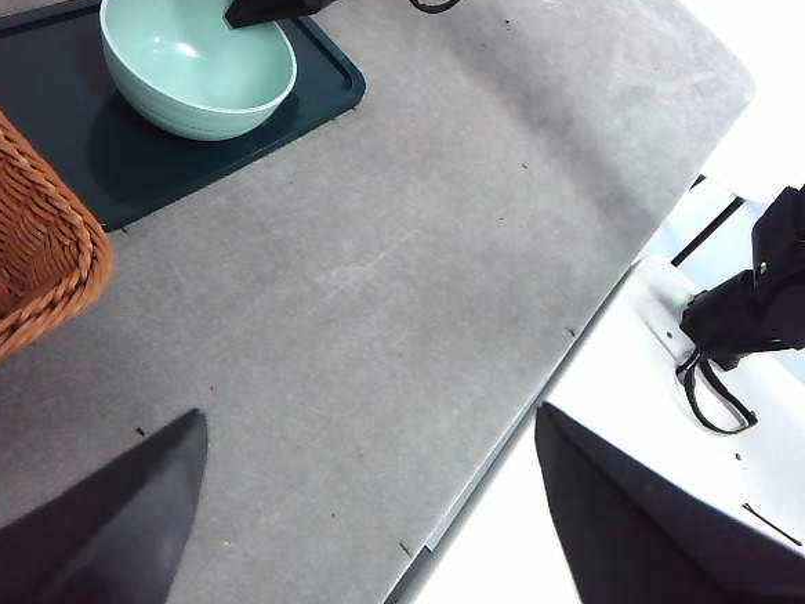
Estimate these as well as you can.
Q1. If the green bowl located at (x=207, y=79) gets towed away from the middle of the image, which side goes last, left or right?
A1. right

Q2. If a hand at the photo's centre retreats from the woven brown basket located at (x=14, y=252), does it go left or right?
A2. right

